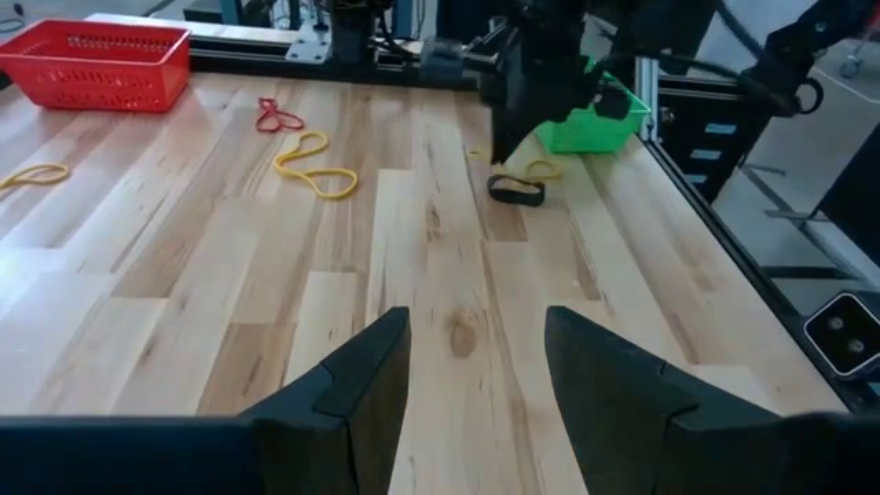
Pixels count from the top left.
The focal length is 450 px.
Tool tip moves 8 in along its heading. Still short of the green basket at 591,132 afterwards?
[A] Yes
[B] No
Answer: A
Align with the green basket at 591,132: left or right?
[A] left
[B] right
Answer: B
